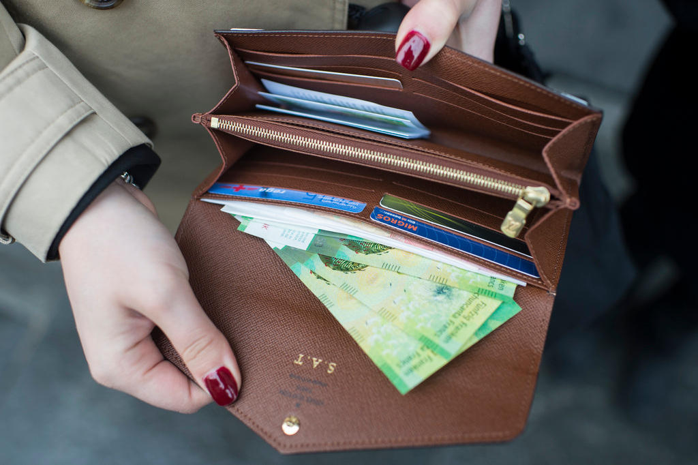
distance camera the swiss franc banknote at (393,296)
28.6 centimeters.
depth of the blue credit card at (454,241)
28.3 centimeters.
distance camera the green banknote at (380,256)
29.6 centimeters.
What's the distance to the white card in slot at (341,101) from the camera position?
29.2 centimeters.
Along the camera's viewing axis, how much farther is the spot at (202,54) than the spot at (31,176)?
6.1 centimeters.
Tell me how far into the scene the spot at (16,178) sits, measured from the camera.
27.0 centimeters.
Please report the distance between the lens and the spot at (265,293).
29.7 centimeters.
